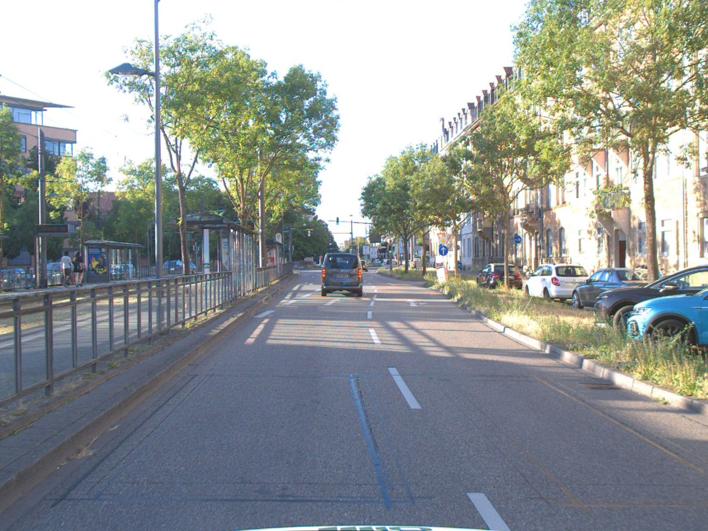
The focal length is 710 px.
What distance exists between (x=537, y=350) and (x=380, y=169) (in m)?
57.8

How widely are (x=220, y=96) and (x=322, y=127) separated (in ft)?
45.5

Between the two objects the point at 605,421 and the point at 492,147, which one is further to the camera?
the point at 492,147

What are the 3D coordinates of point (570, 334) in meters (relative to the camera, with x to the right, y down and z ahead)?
(4.14, 1.26, 13.79)

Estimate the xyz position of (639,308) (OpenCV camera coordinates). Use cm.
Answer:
(537, 77, 1357)

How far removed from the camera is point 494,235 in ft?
229

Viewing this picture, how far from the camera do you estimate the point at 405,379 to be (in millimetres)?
9390

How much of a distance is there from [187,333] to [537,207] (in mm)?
47469

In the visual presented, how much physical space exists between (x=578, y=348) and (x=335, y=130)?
23745 millimetres

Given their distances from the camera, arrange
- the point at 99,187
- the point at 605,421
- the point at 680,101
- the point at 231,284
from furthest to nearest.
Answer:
the point at 99,187 > the point at 231,284 > the point at 680,101 > the point at 605,421

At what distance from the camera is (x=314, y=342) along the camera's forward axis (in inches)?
524

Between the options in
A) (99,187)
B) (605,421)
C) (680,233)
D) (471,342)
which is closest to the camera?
(605,421)

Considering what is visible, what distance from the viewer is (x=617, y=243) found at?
4191 cm

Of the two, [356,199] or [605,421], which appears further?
[356,199]

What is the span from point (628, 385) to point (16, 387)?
24.2 feet

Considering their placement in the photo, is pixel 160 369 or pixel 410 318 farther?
pixel 410 318

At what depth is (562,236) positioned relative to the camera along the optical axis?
169 ft

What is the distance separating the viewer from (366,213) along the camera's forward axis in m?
67.7

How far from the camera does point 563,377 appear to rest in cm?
989

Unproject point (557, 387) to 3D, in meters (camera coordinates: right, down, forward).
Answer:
(2.55, 1.46, 9.04)

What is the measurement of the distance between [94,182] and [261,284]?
1588 centimetres

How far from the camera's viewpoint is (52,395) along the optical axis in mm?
6647

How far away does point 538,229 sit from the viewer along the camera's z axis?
55048mm
